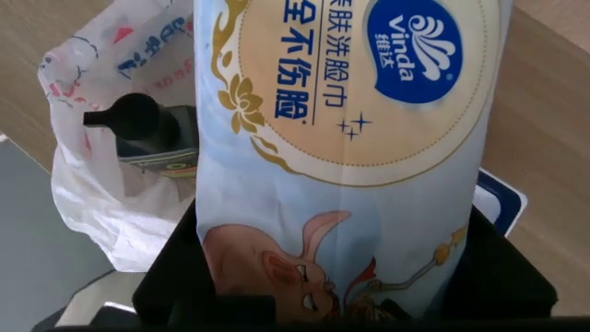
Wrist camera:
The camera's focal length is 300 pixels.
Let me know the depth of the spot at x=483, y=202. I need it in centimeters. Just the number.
25.7
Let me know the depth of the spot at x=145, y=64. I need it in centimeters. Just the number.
31.6
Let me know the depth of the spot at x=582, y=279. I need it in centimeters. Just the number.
30.9
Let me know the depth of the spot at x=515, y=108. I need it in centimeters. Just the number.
35.1
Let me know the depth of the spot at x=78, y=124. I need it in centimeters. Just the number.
23.0
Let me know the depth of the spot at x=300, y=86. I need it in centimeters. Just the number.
6.2
